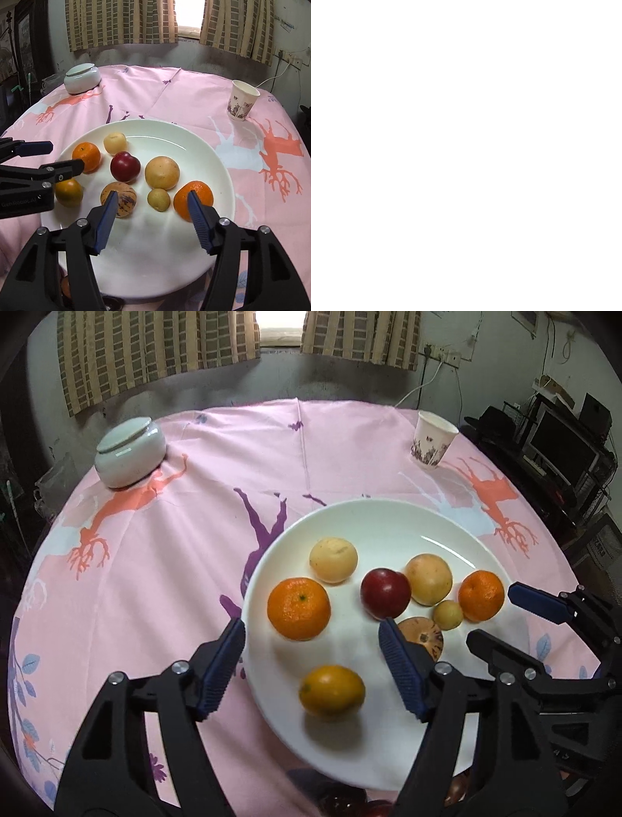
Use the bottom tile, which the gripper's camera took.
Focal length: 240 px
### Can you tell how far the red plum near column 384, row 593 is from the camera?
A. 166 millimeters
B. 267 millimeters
A

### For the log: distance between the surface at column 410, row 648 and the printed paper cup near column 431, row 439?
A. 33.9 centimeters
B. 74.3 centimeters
A

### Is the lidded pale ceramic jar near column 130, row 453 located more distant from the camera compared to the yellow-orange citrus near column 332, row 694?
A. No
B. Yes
B

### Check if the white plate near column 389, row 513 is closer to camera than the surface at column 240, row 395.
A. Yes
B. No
A

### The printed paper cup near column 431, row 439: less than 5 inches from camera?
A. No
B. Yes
A

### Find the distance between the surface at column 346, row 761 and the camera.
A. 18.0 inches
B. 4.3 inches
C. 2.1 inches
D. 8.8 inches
B

